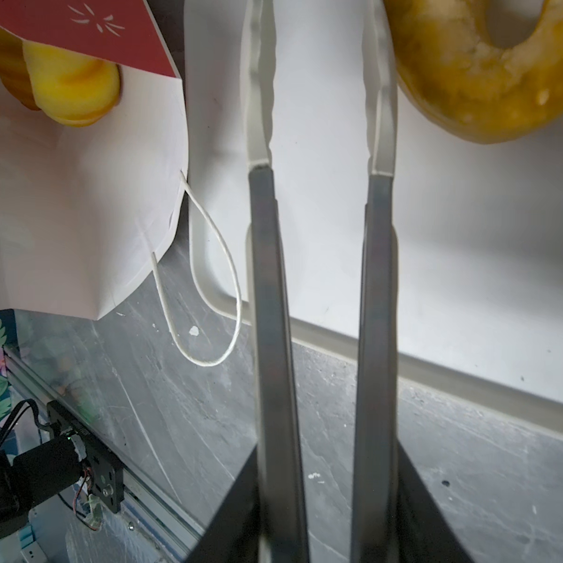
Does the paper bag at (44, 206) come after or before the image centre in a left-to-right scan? Before.
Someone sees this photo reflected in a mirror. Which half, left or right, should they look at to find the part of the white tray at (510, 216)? Left.
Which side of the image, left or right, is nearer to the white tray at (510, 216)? Right.
